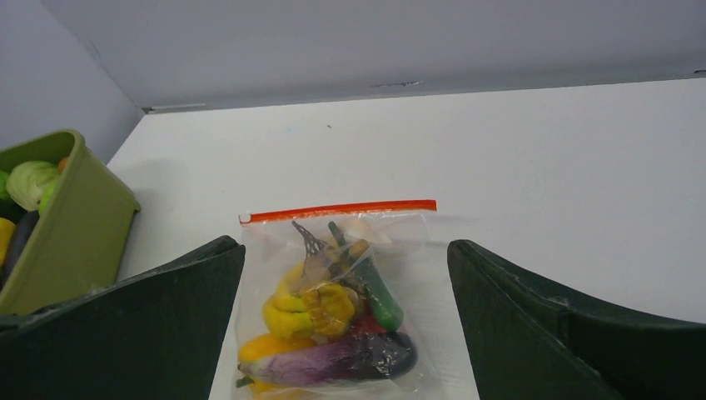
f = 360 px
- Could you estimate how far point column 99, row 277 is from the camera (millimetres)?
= 544
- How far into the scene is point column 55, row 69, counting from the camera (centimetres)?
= 75.0
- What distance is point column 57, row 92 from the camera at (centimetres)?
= 75.7
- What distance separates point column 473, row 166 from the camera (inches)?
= 21.0
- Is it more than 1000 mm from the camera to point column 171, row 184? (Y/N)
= N.
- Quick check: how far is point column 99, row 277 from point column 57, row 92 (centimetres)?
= 47.4
